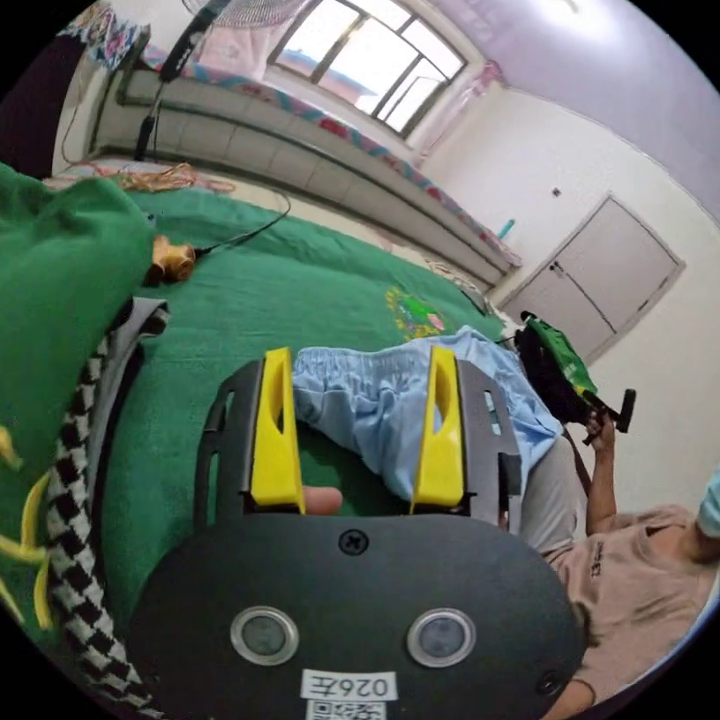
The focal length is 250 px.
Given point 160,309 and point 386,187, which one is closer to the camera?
point 160,309

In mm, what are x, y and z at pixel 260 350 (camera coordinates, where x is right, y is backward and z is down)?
(-155, -368, -14)

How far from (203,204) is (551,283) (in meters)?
3.407

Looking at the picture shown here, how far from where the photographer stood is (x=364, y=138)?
109.0 centimetres

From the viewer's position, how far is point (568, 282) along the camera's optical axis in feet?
7.366

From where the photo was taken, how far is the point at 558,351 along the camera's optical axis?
0.959 meters

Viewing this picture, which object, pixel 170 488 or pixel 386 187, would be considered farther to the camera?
pixel 386 187

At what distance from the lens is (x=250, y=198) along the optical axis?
0.677 metres

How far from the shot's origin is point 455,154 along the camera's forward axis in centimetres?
306.9

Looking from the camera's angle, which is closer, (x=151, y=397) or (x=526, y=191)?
(x=151, y=397)

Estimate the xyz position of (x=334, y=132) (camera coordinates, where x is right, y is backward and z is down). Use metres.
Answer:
(-0.144, -1.033, -1.272)

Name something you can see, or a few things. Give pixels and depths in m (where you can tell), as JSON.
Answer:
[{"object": "green bed cover", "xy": [288, 292], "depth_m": 0.488}, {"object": "checkered cloth", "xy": [76, 530]}]

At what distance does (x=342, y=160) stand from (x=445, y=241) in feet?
4.081

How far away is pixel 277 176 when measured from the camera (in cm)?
116.5

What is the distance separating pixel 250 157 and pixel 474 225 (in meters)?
1.956

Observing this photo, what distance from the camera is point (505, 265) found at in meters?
2.704

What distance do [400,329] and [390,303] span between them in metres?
0.115

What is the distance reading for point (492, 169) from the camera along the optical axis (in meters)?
2.715
